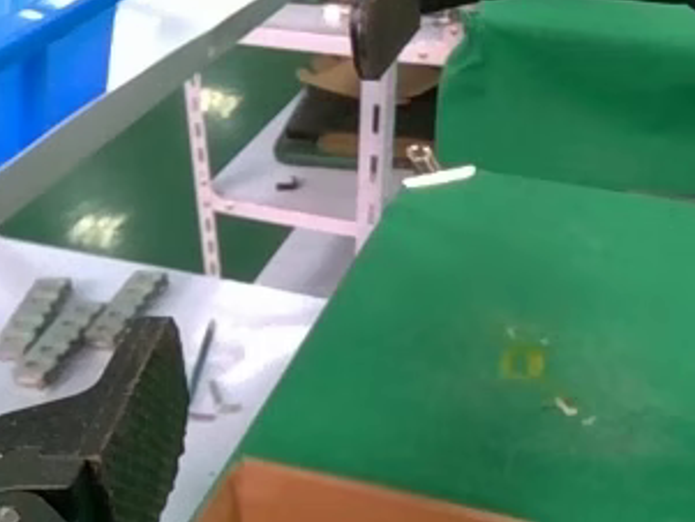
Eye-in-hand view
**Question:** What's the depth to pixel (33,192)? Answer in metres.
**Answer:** Looks like 0.430 m.

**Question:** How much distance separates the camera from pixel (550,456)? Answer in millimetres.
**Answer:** Maybe 658 mm.

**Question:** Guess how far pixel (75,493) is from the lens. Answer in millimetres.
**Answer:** The camera is 118 mm from pixel (75,493).

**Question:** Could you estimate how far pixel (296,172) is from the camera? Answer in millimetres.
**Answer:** Its depth is about 1901 mm.

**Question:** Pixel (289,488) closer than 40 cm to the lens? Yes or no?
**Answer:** No

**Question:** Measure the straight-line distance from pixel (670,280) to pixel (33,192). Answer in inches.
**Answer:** About 22.5 in.

